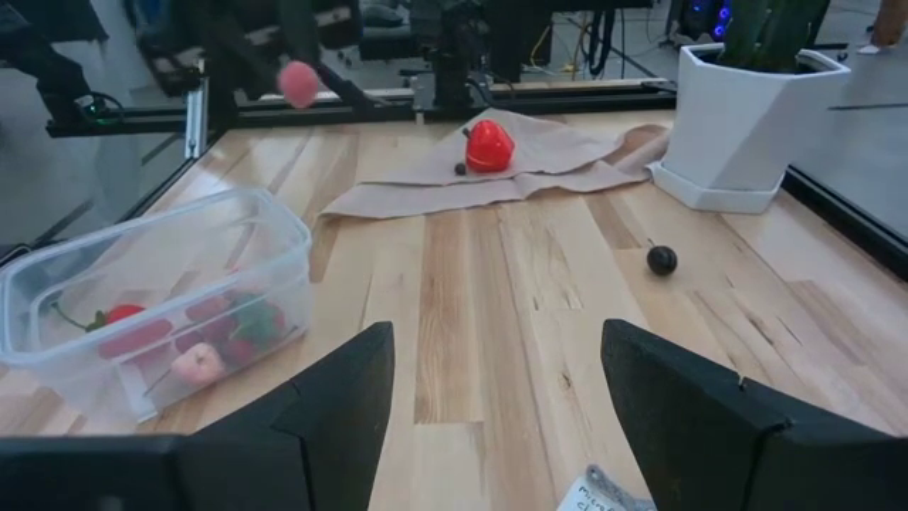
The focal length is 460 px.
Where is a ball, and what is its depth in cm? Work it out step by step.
Position in the image: (298, 78)
Opposite edges: (285, 97), (312, 70)
Apparent span = sqrt((312 - 285)^2 + (97 - 70)^2) = 38 px
Physical span: about 3.0 cm
Depth = focal length * physical span / apparent span = 460 * 3.0 / 38 = 36.3 cm
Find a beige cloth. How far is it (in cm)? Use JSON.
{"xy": [569, 161], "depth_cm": 57.0}
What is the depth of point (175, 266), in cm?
36.8
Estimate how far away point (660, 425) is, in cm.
8.1
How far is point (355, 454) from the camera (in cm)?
7.7
